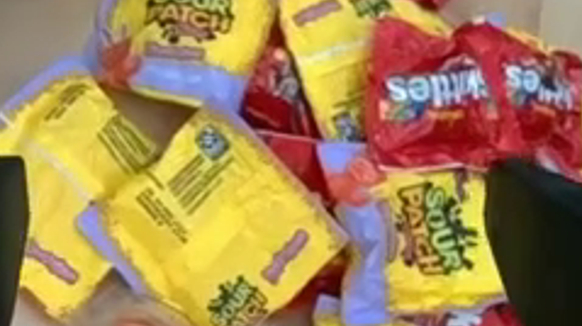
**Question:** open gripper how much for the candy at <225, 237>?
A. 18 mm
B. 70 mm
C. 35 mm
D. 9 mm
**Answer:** B

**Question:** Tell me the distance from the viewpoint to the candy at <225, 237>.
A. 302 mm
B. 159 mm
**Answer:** A

